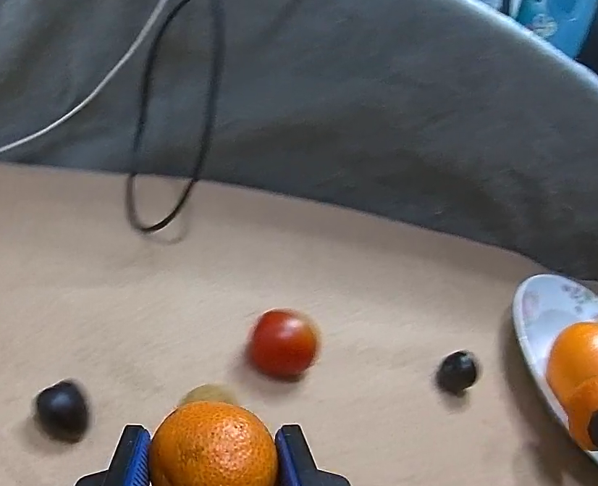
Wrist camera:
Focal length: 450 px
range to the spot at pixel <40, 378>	16.1 cm
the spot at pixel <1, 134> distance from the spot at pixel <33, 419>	22.0 cm
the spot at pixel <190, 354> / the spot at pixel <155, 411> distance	3.5 cm
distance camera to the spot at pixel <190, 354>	19.8 cm
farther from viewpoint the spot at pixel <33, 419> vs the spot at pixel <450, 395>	the spot at pixel <450, 395>
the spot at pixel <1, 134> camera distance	26.3 cm
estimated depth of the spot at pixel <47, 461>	13.5 cm
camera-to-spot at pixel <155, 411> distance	17.0 cm
